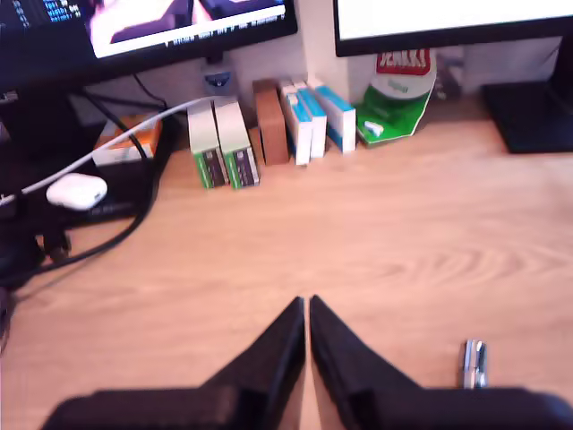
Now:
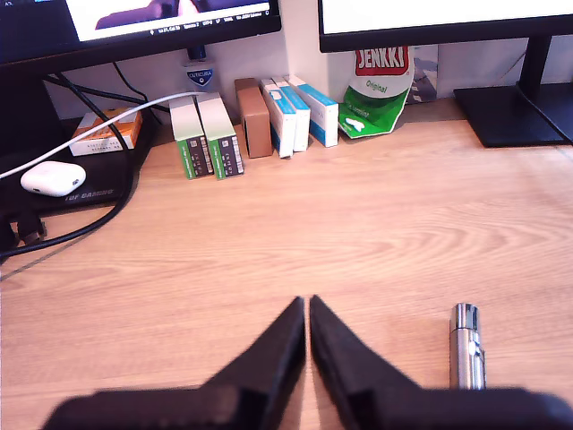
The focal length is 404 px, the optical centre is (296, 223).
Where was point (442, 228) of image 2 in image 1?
[458, 249]
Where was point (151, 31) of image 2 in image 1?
[166, 43]
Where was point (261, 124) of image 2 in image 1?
[277, 132]
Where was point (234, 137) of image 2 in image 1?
[248, 148]
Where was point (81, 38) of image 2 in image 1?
[97, 55]
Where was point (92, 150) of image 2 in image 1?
[114, 158]
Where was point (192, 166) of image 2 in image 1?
[208, 176]
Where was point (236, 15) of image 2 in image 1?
[251, 21]
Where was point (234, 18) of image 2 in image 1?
[249, 24]
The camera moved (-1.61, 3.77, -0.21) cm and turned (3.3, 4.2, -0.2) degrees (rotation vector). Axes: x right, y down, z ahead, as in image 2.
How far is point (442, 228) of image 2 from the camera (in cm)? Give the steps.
Same point in image 1: (458, 249)
Lens distortion: small
With the camera's turn undone = (458, 249) rotated by (-3.3, -4.2, 0.2) degrees = (425, 272)
Disparity in y = 272 - 228 = 44 px
Pixels from centre = 272 - 223 = 49 px
Depth = (focal length × move down - pixels from centre × move ahead) / disparity = (404 × 3.77 - 49 × (-0.21)) / 44 = (1523.08 - (-10.29)) / 44 = 1533.37 / 44 = 34.8 cm
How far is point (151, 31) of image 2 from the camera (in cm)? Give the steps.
Same point in image 1: (166, 43)
Lens distortion: small
With the camera's turn undone = (166, 43) rotated by (-3.3, -4.2, 0.2) degrees = (137, 65)
Disparity in y = 65 - 31 = 34 px
Pixels from centre = 65 - 223 = -158 px
Depth = (focal length × move down - pixels from centre × move ahead) / disparity = (404 × 3.77 - (-158) × (-0.21)) / 34 = (1523.08 - 33.18) / 34 = 1489.9 / 34 = 43.8 cm
